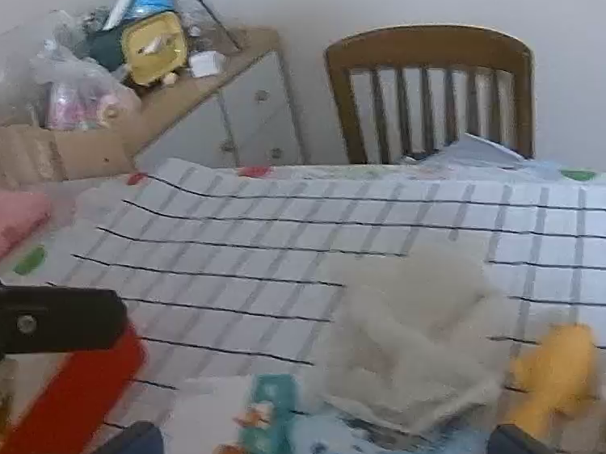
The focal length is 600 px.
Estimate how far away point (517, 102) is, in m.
1.040
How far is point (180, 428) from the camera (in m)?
0.376
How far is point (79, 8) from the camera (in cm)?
113.2
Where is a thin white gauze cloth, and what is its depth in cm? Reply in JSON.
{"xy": [411, 355], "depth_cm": 36.1}
